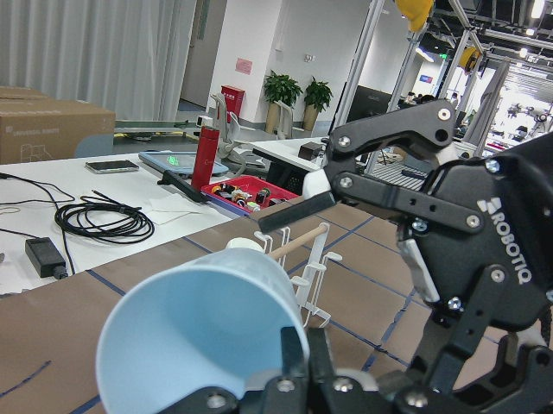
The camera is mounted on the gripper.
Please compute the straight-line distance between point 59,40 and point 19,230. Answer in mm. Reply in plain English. Close to 3213 millimeters.
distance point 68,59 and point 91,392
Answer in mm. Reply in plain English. Looks like 3817 millimeters.
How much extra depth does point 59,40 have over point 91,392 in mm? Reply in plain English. My estimate is 2936 millimeters.
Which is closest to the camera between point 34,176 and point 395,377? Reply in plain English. Point 395,377 is nearer.
